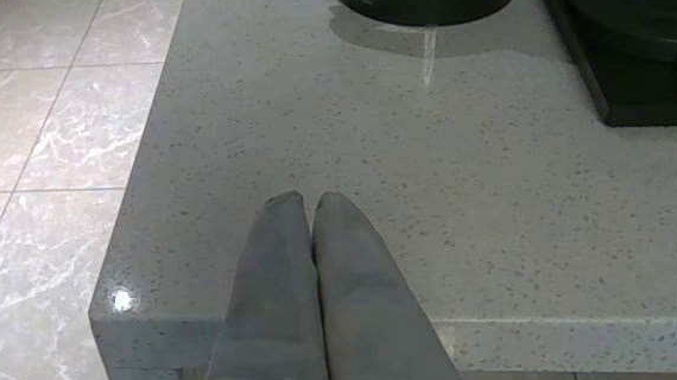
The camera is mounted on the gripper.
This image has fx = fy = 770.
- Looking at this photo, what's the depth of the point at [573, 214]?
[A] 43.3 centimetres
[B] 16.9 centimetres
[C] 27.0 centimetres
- A
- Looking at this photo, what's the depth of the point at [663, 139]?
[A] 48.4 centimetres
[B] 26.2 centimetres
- A
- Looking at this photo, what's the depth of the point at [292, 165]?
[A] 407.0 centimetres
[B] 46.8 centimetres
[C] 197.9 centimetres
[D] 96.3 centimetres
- B
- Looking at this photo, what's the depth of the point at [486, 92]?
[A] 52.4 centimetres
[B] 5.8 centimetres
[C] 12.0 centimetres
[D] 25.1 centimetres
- A
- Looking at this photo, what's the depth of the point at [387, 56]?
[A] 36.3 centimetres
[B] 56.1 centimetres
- B
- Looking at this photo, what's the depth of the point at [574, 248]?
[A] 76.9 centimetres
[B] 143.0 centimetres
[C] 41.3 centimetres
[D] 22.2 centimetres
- C
